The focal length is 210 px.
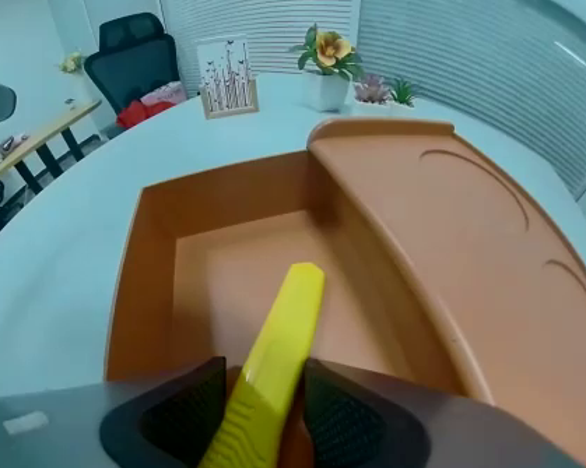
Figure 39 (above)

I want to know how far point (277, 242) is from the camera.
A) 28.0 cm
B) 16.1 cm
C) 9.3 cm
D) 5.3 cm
B) 16.1 cm
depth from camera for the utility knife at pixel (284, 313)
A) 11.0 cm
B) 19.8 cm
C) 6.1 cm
A) 11.0 cm
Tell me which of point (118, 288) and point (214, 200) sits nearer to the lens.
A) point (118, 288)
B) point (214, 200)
A) point (118, 288)
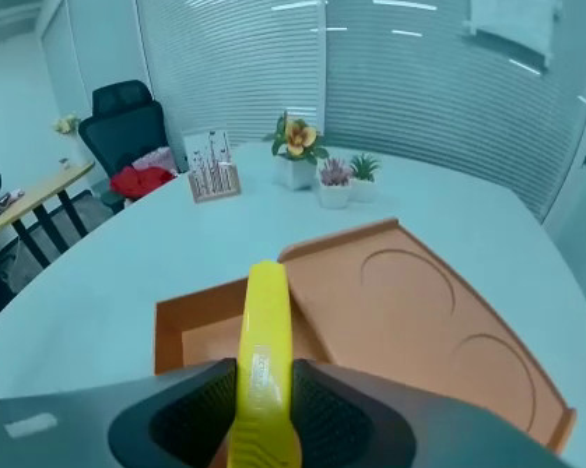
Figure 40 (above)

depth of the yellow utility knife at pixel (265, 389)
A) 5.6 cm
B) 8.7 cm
B) 8.7 cm
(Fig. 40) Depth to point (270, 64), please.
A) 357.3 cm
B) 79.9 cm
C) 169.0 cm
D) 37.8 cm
B) 79.9 cm
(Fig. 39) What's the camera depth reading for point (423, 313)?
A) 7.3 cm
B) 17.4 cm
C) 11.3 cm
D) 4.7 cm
A) 7.3 cm
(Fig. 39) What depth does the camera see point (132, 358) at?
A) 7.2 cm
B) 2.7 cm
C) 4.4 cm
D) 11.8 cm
A) 7.2 cm
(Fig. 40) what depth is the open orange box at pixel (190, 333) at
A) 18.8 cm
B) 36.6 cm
A) 18.8 cm
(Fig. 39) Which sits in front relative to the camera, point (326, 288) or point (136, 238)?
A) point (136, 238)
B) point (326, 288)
A) point (136, 238)
